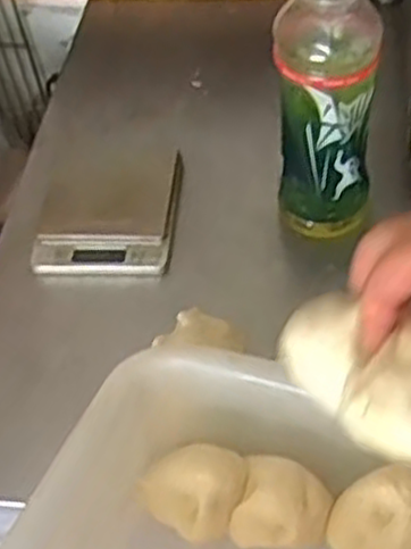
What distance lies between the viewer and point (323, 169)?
23.71 inches

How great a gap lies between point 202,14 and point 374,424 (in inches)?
23.05

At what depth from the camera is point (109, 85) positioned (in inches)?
31.05

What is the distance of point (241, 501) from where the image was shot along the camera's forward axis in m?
0.47

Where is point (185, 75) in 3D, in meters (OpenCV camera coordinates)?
(-0.018, -0.185, 0.793)

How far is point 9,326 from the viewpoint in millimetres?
637

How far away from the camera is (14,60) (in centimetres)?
126.7

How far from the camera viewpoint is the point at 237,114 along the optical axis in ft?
2.49

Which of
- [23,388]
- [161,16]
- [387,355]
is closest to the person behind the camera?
[387,355]

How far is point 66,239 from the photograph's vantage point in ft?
2.16

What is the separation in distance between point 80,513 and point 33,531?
28 mm

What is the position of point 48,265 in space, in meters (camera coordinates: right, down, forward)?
(-0.119, -0.007, 0.651)

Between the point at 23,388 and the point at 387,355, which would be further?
the point at 23,388

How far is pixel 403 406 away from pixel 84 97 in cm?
51.6

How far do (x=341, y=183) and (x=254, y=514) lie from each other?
10.23 inches

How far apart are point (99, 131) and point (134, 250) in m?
0.15

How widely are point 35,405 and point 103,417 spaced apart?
5.10 inches

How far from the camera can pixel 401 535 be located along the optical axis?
45.0cm

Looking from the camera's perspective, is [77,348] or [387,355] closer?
[387,355]

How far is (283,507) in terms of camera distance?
461mm

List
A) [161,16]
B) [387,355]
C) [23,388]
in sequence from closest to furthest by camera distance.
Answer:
[387,355], [23,388], [161,16]

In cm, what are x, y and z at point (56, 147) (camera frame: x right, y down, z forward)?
(-12.9, -11.0, 74.1)

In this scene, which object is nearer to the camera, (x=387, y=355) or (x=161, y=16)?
(x=387, y=355)
